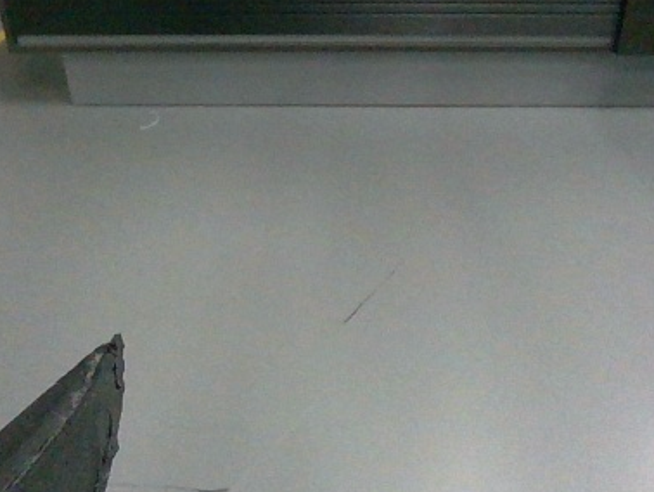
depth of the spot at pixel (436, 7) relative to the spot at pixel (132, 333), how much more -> Around 44.0cm.
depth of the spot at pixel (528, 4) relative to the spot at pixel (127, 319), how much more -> Around 39.4cm.
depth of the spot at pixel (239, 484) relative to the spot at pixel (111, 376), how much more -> Around 68.6cm.
